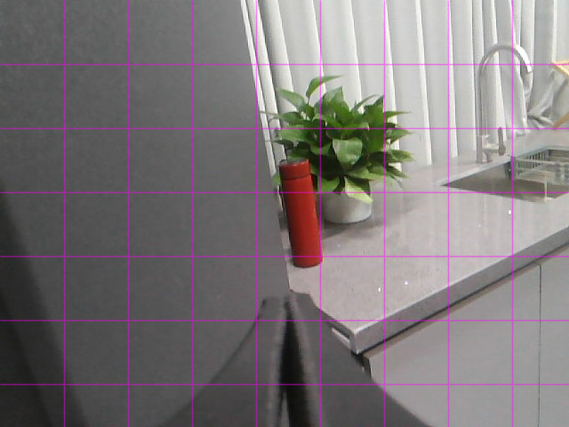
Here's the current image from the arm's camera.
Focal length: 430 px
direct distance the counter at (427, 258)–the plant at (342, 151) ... 326 millimetres
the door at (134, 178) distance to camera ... 410 millimetres
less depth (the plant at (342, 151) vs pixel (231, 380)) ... pixel (231, 380)
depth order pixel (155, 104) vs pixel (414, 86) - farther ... pixel (414, 86)
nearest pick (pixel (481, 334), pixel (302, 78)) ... pixel (481, 334)
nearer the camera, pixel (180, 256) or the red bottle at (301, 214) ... pixel (180, 256)
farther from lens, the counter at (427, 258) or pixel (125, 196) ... the counter at (427, 258)
